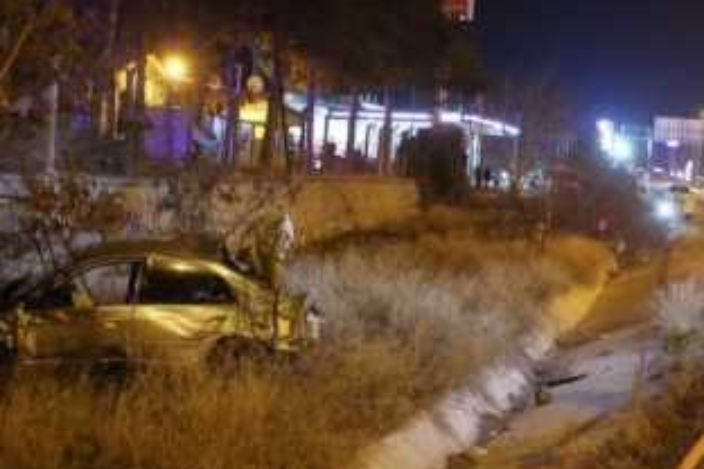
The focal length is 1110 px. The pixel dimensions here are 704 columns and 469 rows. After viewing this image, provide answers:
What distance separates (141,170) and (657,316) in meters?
8.48

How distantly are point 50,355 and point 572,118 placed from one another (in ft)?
181

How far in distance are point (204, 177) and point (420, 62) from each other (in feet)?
87.6

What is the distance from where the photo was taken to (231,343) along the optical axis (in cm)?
1024

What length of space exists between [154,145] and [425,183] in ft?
27.3

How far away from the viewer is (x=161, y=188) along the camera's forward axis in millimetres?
16456

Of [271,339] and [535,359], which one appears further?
[535,359]

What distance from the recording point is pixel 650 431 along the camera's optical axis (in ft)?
26.9

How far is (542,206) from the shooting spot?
3568cm

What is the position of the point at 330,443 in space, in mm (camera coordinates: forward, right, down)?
(8562, -155, 1590)

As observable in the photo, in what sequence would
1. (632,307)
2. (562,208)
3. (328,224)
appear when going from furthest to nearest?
(562,208) → (328,224) → (632,307)

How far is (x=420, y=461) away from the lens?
10.0 metres

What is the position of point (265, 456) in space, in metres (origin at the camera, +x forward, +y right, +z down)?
(7.88, -0.60, 1.55)

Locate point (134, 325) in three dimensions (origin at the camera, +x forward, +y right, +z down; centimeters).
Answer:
(992, -189, 79)

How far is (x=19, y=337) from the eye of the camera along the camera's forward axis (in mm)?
9571

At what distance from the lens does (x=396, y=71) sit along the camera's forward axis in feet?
123

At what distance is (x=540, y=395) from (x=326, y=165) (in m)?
26.1

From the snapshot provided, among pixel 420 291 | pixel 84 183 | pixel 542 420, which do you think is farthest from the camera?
pixel 420 291

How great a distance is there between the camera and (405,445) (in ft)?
32.6

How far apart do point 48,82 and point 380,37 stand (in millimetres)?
25613

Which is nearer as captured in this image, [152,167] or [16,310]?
[16,310]

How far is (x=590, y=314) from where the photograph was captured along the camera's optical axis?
21090 millimetres

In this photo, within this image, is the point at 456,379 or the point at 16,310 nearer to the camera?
the point at 16,310
